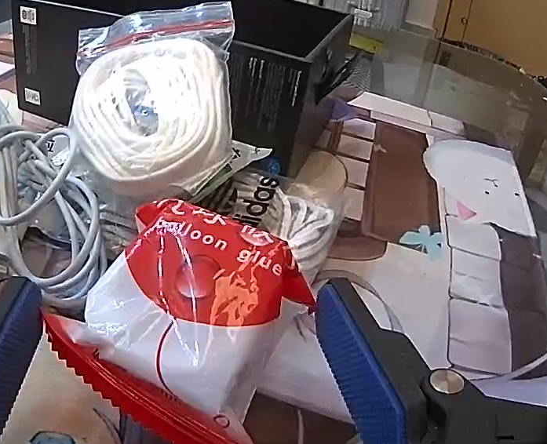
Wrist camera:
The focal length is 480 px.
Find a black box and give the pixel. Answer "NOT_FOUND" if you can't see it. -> [282, 87]
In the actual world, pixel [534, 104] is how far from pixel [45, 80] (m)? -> 0.489
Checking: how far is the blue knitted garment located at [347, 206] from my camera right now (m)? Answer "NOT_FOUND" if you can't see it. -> NOT_FOUND
